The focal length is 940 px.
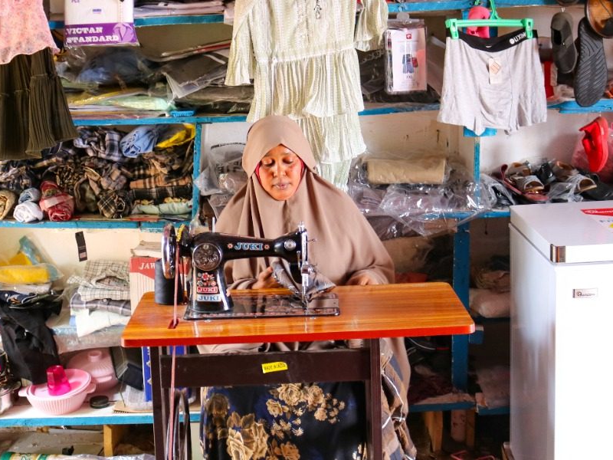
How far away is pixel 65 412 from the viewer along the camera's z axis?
4.18 m

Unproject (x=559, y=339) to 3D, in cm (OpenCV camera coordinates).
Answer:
(86, 37, 323)

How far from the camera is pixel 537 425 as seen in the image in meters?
3.51

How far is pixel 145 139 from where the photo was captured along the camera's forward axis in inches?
160

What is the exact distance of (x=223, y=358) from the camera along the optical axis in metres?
2.80

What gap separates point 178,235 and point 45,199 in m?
1.44

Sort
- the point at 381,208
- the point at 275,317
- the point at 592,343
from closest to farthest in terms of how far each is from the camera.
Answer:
the point at 275,317
the point at 592,343
the point at 381,208

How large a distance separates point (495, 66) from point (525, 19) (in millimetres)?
216

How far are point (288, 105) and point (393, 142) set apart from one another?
33.2 inches

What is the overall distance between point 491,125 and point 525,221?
17.8 inches

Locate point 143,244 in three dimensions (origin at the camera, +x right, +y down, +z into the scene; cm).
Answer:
(-73, 7, 422)

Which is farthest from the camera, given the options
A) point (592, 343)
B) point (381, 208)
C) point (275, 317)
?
point (381, 208)

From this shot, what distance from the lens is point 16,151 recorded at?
12.5 ft

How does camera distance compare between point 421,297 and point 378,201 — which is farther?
point 378,201

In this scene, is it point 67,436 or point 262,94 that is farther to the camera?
point 67,436

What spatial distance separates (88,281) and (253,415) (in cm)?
141

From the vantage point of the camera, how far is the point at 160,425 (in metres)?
2.81

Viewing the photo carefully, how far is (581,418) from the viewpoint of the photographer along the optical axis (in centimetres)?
330

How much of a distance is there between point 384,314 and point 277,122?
3.12 ft

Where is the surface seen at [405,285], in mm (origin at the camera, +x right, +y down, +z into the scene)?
(315, 177, 3013)

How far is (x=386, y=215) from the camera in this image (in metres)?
3.94

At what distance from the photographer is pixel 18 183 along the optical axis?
408 cm
